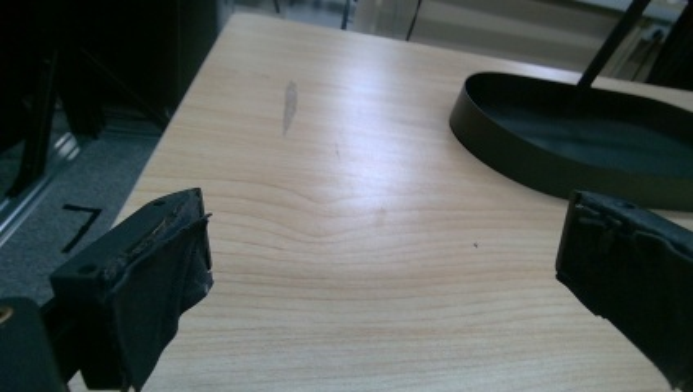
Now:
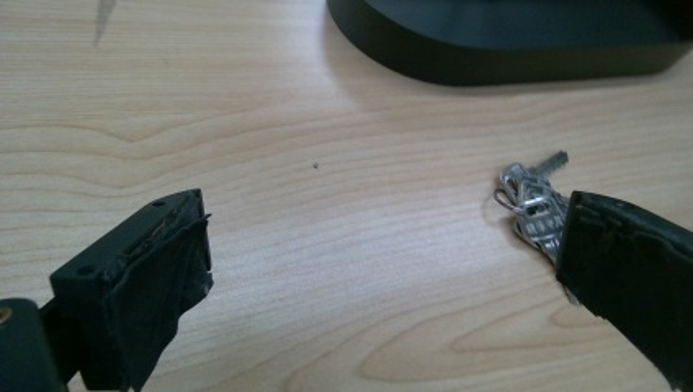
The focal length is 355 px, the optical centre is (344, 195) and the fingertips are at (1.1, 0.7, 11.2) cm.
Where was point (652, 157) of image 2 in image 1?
out of view
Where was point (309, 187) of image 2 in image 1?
[475, 261]
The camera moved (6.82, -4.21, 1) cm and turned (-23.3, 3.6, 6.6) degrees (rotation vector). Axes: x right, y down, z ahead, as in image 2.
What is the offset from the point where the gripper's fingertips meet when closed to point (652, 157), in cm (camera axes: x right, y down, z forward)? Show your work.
In image 1: out of view, so can't triangulate
Depth ≈ 21.7 cm
Right of the camera ≈ 19.1 cm
Down from the camera ≈ -2.3 cm
Offset = (right, down, depth) − fingertips = (19.1, -2.3, 21.7) − (1.1, 0.7, 11.2) = (18.0, -3.0, 10.5) cm
Between the fingers? no
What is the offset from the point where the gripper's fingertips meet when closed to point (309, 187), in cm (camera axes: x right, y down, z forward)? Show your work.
In image 1: (475, 261)
Lens distortion: small
Corrected for the turn = (475, 261) rotated by (23.3, -3.6, -6.6) degrees = (450, 101)
Parallax in x = 450 − 309 = 141 px
Pixels from centre = 450 − 344 = 106 px
Depth = (focal length × move right − pixels from centre × move ahead) ÷ parallax = (355 × 6.82 − 106 × 1) ÷ 141 = (2421.1 − 106) ÷ 141 = 2315.1 ÷ 141 = 16.4 cm
Right of the camera = (x − centre x) × depth ÷ focal length = (309 − 344) × 16.4 ÷ 355 = -1.6 cm
Down from the camera = (y − centre y) × depth ÷ focal length = (187 − 195) × 16.4 ÷ 355 = -0.4 cm
Offset = (right, down, depth) − fingertips = (-1.6, -0.4, 16.4) − (1.1, 0.7, 11.2) = (-2.7, -1.1, 5.2) cm
Between the fingers? no
